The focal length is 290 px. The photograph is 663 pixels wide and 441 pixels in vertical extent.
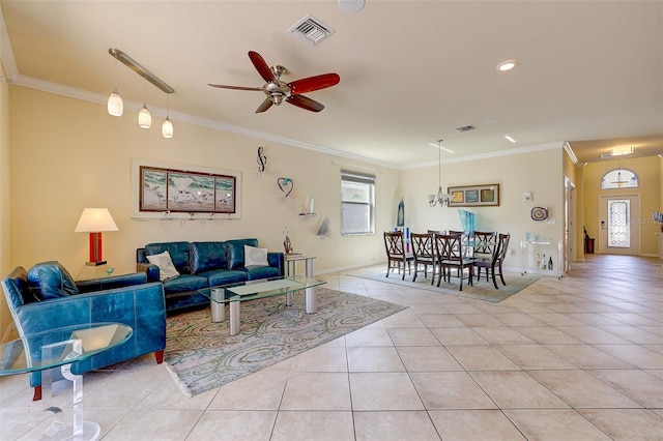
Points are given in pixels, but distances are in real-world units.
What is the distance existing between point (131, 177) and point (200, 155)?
39.9 inches

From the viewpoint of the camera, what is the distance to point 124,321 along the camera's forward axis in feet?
7.45

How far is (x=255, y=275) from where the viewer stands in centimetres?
423

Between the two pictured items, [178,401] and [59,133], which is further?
[59,133]

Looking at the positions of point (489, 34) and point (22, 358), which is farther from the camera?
point (489, 34)

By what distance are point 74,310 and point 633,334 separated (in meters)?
5.04

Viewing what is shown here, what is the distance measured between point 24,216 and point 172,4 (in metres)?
2.95

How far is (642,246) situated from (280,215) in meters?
11.5

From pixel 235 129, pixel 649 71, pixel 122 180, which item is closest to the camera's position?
pixel 649 71

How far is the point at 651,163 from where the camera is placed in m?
9.03

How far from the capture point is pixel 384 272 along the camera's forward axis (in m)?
6.45

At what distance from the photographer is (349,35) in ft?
8.09

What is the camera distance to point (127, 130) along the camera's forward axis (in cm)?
391

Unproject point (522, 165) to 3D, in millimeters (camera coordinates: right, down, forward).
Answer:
(4247, -1231, 6461)

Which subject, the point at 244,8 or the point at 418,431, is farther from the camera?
the point at 244,8

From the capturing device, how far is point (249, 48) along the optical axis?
2.65 metres

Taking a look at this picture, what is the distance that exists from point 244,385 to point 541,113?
5.12 meters

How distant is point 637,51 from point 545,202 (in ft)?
13.3

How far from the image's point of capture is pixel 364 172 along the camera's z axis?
7.40 meters

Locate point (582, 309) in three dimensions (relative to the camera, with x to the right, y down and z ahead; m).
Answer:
(3.32, 1.17, 3.84)

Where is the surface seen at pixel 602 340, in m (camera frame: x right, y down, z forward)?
(2.65, 1.17, 2.85)

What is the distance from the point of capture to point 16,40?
2562 mm

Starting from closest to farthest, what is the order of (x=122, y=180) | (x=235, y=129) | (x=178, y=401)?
(x=178, y=401), (x=122, y=180), (x=235, y=129)
